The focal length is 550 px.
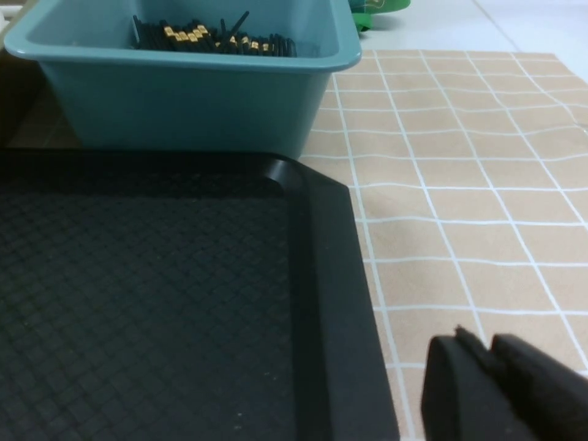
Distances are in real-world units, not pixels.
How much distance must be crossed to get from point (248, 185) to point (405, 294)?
0.141 metres

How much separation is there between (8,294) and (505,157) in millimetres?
389

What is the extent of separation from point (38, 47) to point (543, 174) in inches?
15.15

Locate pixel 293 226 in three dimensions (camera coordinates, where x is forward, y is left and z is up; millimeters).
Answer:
(370, 1, -4)

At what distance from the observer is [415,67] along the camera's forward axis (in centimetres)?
62.6

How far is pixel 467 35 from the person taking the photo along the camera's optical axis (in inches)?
28.14

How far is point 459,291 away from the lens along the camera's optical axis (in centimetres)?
34.4

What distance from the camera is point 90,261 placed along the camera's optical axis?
1.097 feet

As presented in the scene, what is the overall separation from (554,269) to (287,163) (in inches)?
7.54

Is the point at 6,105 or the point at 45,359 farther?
the point at 6,105

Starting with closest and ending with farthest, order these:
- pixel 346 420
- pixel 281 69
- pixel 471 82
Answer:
pixel 346 420, pixel 281 69, pixel 471 82

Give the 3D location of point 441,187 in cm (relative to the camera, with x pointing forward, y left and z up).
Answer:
(43.4, -11.4, 2.5)

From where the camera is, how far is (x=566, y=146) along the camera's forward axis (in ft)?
1.634

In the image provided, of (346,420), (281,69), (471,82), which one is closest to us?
(346,420)

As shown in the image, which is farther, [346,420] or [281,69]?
[281,69]

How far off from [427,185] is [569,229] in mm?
102

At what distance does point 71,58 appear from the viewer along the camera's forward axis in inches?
13.84

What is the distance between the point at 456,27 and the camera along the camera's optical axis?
739 millimetres

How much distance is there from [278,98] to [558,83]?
370 mm

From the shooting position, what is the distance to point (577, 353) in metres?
0.312

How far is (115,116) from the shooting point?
40.1cm

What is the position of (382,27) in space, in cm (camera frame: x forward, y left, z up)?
(72.8, -11.4, 24.9)
